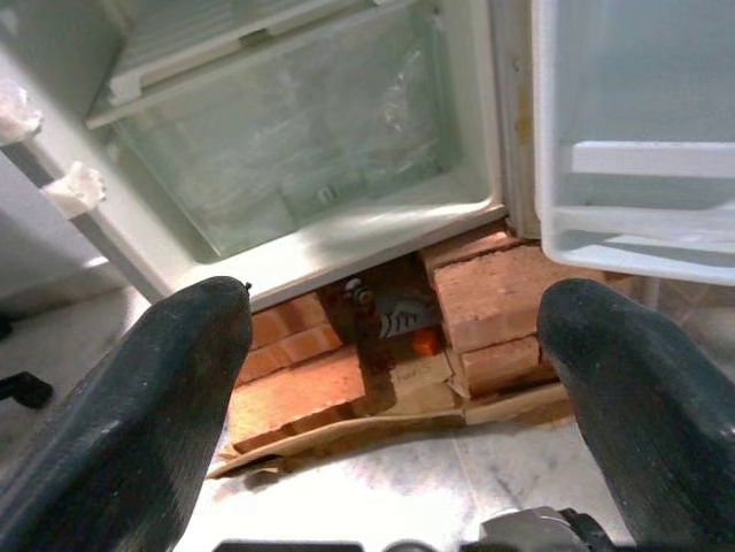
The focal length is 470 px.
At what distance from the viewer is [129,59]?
50.1 centimetres

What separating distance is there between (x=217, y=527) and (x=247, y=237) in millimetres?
414

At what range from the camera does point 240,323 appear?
94 millimetres

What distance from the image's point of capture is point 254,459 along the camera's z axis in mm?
659

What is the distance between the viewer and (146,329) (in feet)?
0.227

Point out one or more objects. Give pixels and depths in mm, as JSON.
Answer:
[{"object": "bricks", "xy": [482, 304], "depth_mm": 547}, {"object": "empty crisper drawer", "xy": [287, 148], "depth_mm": 566}]

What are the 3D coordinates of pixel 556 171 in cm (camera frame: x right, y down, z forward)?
(15.1, -8.4, 37.5)

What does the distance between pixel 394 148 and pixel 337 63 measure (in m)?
0.135

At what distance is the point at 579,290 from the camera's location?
9.0 centimetres

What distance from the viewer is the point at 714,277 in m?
0.385

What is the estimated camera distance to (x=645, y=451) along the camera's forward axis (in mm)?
69

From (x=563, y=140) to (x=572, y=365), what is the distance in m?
0.315

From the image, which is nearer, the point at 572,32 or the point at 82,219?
the point at 572,32

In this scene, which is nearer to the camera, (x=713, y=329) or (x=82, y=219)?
(x=82, y=219)

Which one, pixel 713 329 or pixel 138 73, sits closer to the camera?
pixel 138 73

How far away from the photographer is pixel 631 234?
396 millimetres

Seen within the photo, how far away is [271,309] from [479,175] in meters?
0.326

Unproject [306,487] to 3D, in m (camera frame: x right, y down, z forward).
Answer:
(-0.092, 0.302, 0.663)
